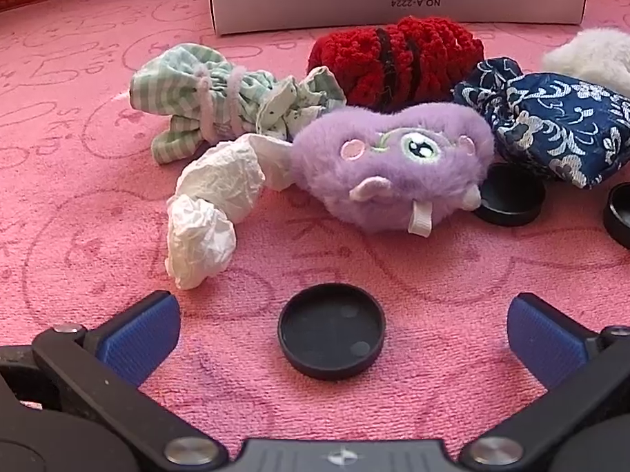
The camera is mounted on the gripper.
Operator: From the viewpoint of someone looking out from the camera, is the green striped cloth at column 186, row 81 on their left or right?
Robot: left
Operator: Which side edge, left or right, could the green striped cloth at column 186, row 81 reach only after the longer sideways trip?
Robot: right
